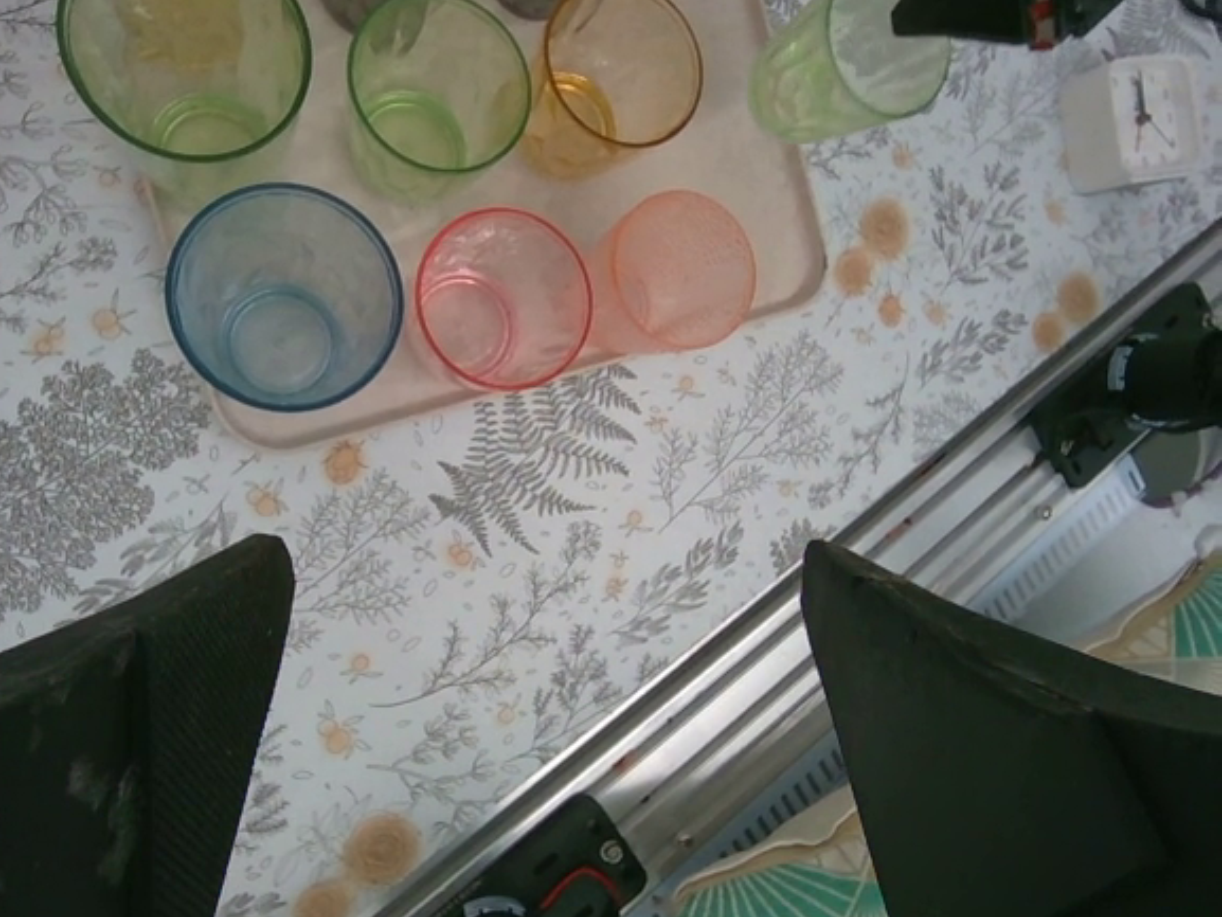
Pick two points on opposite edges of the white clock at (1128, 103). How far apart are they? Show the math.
True span ≈ 8.9 cm
Opposite edges: (1121, 60), (1142, 183)
Span in pixels = √((1142 - 1121)² + (183 - 60)²) = 125 px
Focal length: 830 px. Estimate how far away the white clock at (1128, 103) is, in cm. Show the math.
Distance from the camera = focal length × true span / span in pixels = 830 × 8.9 / 125 = 59.1 cm
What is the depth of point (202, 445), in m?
0.422
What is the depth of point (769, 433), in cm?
52.8
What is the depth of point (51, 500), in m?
0.400
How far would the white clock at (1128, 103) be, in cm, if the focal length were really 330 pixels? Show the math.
Distance from the camera = focal length × true span / span in pixels = 330 × 8.9 / 125 = 23.5 cm
